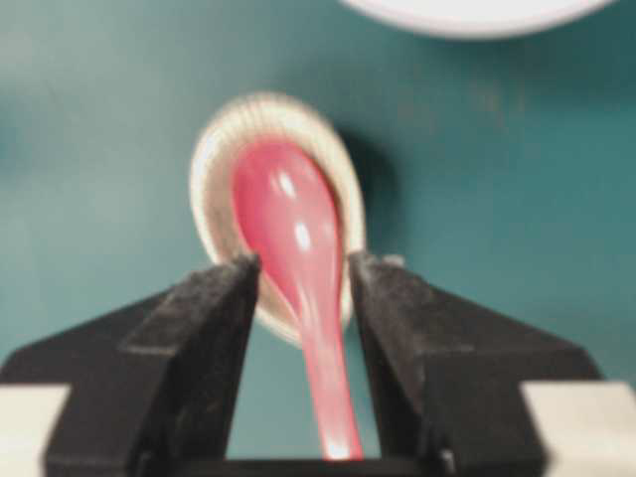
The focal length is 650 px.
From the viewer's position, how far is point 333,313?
0.819 ft

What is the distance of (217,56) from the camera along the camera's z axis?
273 millimetres

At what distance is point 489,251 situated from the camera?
0.265m

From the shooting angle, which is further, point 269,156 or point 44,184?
point 44,184

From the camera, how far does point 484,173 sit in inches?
10.33

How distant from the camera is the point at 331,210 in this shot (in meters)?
0.251

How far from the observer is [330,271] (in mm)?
257

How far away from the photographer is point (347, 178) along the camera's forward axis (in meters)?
0.240

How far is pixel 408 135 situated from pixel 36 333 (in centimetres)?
18.9

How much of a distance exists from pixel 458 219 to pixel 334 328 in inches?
2.73

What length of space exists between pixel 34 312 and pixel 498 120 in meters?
0.220

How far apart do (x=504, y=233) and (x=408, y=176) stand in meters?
0.045

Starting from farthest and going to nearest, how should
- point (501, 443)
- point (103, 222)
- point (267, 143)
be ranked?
point (103, 222), point (267, 143), point (501, 443)

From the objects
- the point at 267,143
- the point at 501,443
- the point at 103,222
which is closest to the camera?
the point at 501,443

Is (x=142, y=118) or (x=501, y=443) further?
(x=142, y=118)

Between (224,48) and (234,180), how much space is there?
0.060m

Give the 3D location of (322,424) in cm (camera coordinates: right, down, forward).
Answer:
(0.3, 6.7, 24.4)

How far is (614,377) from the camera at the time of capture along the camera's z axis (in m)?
0.260

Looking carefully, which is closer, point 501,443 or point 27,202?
point 501,443

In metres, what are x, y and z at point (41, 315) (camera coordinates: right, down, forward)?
(-0.125, 0.031, 0.295)

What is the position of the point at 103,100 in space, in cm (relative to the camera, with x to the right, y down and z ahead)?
(-9.2, -6.5, 28.2)

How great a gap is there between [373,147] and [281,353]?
0.317ft

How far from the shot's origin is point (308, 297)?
25.6cm
